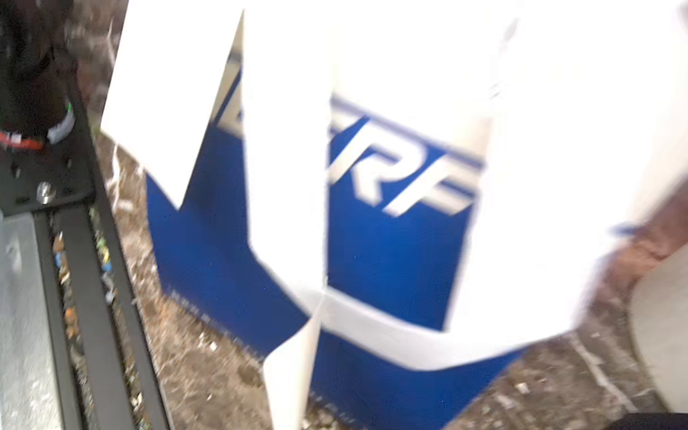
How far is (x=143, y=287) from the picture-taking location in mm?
276

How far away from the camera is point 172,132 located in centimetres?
13.9

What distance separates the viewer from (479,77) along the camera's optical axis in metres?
0.126

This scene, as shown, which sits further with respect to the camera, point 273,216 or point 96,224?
point 96,224

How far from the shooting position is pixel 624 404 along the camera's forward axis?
346mm

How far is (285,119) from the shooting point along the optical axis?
0.396ft

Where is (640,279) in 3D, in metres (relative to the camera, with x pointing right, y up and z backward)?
(0.290, -0.062, -0.433)

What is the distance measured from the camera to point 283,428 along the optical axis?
8.7 centimetres

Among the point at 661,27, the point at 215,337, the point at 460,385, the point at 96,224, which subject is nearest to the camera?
the point at 661,27

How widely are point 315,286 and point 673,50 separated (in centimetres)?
11.0

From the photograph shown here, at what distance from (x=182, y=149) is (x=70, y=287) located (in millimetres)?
209

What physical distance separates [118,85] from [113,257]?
0.570 ft

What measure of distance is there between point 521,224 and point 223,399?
222mm

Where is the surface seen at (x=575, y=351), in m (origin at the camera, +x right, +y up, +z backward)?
(0.197, -0.112, -0.364)

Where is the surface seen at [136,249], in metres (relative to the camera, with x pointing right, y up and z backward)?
(-0.173, -0.027, -0.292)

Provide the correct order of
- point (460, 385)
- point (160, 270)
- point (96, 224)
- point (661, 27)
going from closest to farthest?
1. point (661, 27)
2. point (460, 385)
3. point (160, 270)
4. point (96, 224)

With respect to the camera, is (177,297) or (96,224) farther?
(96,224)

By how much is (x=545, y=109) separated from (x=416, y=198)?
0.167 ft

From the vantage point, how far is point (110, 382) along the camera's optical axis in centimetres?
23.0

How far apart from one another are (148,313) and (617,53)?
0.286m

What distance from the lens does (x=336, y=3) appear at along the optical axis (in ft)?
0.431

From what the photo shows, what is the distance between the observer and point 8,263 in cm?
25.2

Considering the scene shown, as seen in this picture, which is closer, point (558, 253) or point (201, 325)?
point (558, 253)
